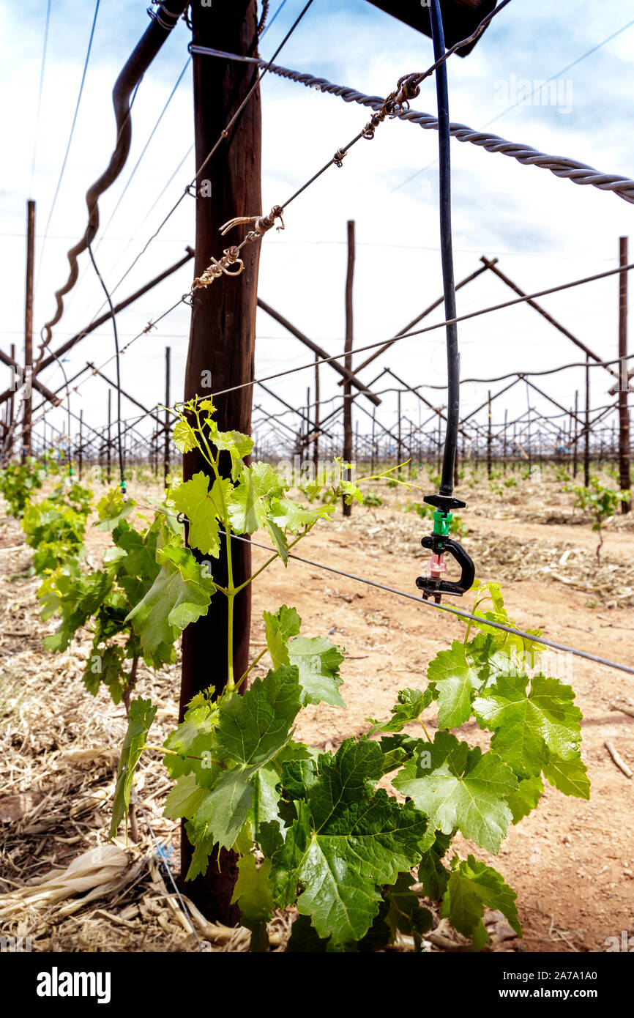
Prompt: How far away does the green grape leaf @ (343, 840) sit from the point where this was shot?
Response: 54.0 centimetres

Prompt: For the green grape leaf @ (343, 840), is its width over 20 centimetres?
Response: no

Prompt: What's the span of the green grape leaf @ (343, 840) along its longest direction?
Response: 15.9 centimetres

